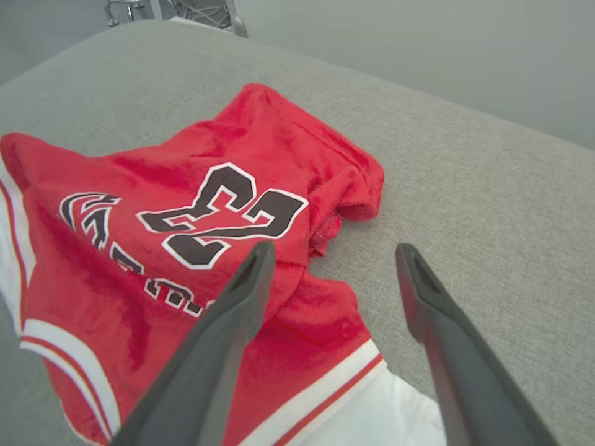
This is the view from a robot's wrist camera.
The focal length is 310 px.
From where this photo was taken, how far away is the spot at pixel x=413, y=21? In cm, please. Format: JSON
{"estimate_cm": 49.5}

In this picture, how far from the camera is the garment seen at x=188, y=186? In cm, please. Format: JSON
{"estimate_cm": 24.7}

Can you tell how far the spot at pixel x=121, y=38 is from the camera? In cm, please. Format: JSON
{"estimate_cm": 49.9}

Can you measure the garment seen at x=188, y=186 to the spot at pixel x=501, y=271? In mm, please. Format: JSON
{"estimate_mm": 250}

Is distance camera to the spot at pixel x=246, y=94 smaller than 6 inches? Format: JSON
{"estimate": false}

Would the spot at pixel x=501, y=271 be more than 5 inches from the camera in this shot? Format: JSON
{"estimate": true}

